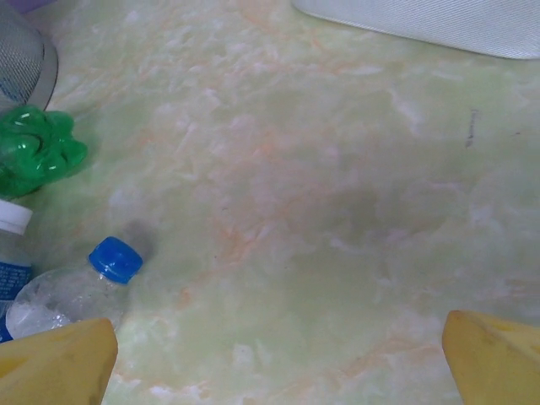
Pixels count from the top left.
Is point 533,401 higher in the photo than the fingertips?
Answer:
No.
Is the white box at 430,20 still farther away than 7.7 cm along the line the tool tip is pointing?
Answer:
Yes.
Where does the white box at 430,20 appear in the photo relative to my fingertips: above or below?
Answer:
Above.
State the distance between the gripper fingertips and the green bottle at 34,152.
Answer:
24.9 cm.
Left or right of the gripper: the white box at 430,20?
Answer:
Right.
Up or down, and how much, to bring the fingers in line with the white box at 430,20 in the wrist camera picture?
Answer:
Up by 9.1 cm.
